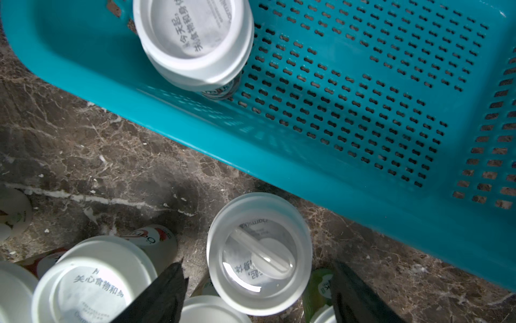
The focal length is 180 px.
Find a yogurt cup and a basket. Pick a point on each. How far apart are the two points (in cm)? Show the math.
Yogurt cup: at (196, 36), depth ≈ 11.4 cm
Basket: at (368, 117), depth ≈ 18.4 cm
Gap in the image plane ≈ 15.5 cm
Depth gap = 18.4 − 11.4 = 7.0 cm
Distance = √(gap in the image plane² + depth gap²) = √(15.5² + 7.0²) = 17.0 cm
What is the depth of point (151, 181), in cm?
18.7
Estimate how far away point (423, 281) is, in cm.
19.3
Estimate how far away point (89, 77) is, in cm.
8.0
